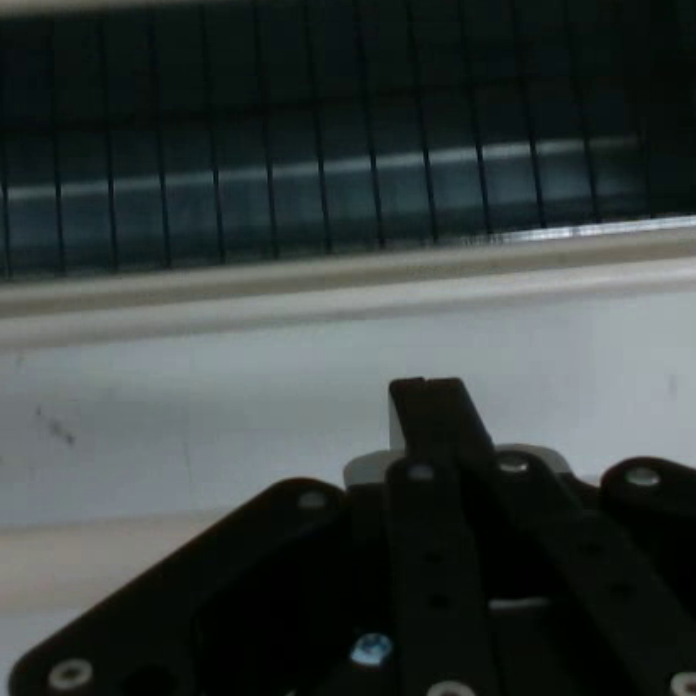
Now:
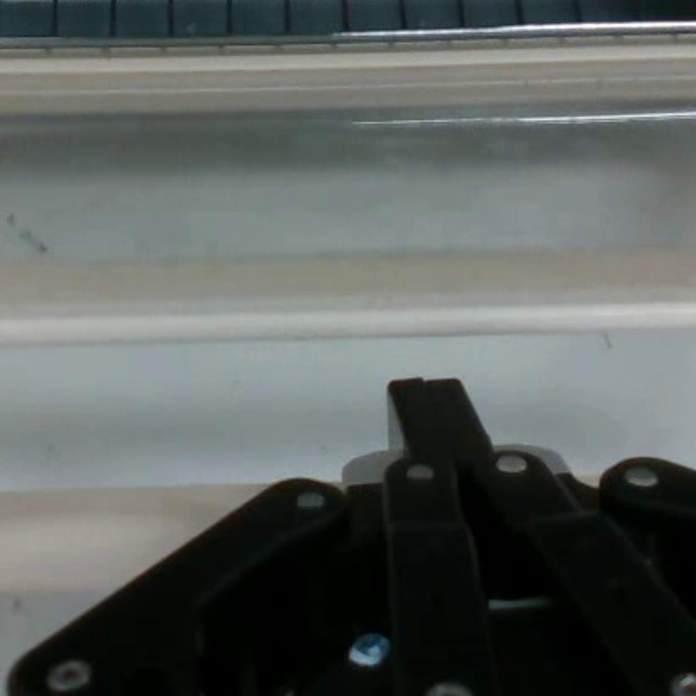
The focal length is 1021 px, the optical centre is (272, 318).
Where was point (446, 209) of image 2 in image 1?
hidden
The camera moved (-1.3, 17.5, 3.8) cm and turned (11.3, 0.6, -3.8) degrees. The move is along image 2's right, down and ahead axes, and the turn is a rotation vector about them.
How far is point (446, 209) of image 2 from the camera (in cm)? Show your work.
In image 1: hidden, so can't triangulate
Depth ≈ 46.2 cm
